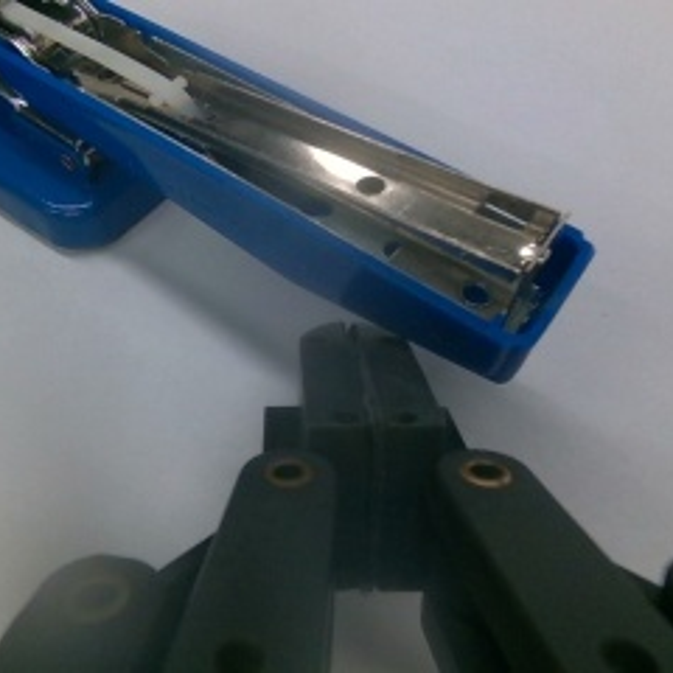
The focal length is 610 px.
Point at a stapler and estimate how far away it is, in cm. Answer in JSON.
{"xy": [82, 116], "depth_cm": 11.1}
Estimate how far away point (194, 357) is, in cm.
11.7
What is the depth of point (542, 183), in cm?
14.3
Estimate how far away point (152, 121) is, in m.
0.107
